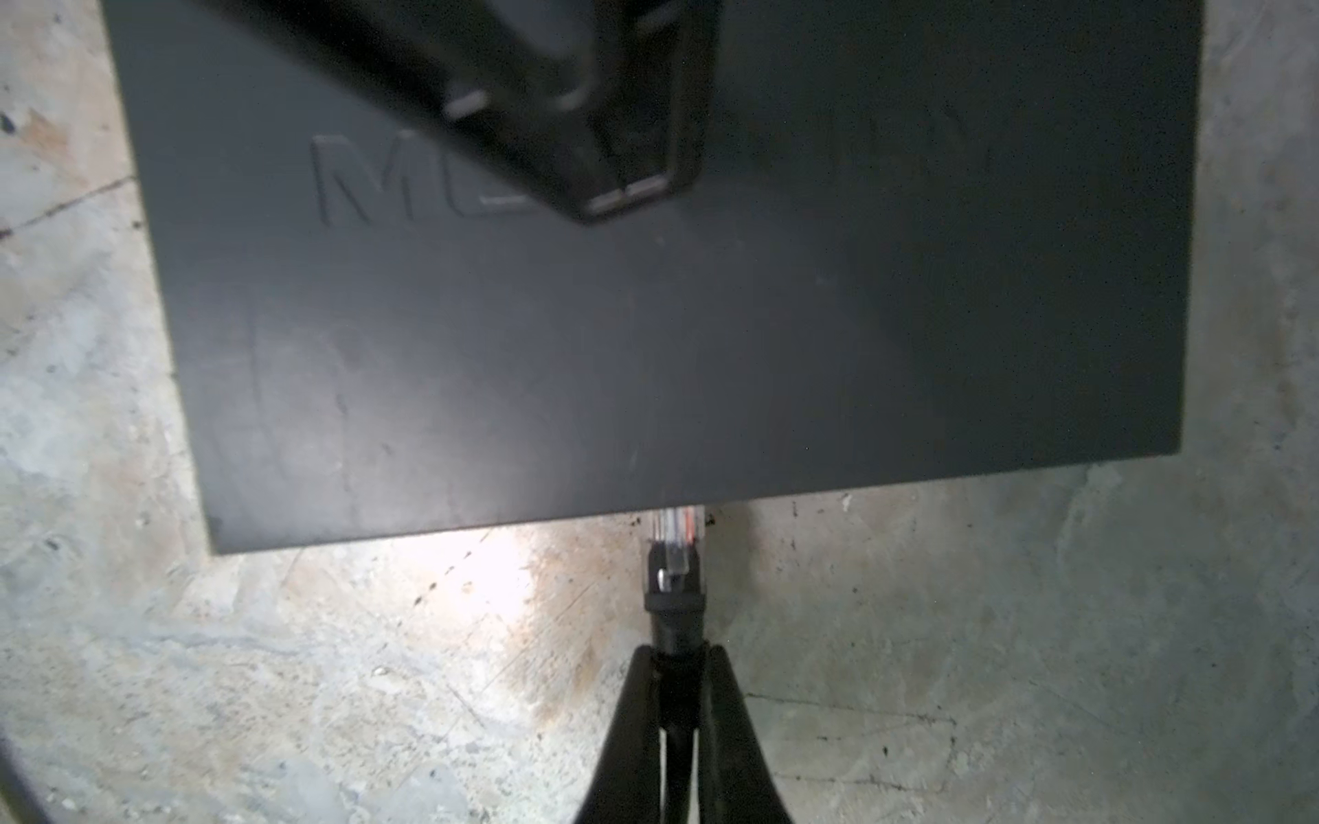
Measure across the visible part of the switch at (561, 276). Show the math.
Actual size: about 16.3 cm
Endpoints: (158, 276), (1189, 276)
Apparent size = 1189 - 158 = 1031 px
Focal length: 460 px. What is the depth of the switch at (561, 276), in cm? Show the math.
Depth = focal length * actual size / apparent size = 460 * 16.3 / 1031 = 7.3 cm
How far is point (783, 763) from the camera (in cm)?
10.9
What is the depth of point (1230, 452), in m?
0.11
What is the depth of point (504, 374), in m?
0.07
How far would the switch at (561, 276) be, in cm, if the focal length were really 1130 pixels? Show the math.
Depth = focal length * actual size / apparent size = 1130 * 16.3 / 1031 = 17.9 cm
